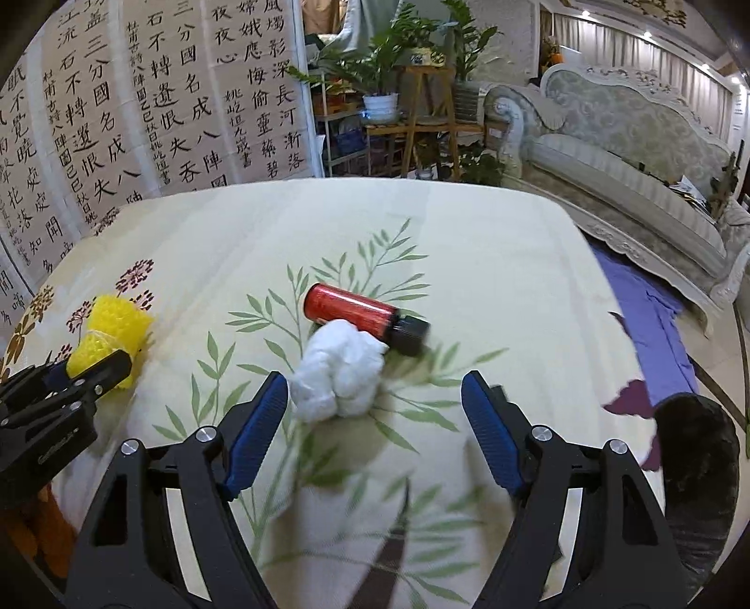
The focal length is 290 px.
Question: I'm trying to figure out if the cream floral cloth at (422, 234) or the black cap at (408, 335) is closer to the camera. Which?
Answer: Of the black cap at (408, 335) and the cream floral cloth at (422, 234), the one nearer the lens is the black cap.

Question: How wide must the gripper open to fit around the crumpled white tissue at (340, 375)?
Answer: From the image, the width of the crumpled white tissue at (340, 375) is estimated at 1.4 inches.

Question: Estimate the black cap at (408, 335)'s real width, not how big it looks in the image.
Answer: For the black cap at (408, 335), the width is 0.7 inches.

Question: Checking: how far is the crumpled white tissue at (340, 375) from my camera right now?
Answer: Along the camera's viewing axis, the crumpled white tissue at (340, 375) is 4.5 inches out.

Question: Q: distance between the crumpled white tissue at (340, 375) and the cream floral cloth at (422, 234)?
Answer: The segment joining the crumpled white tissue at (340, 375) and the cream floral cloth at (422, 234) has a length of 6.2 inches.

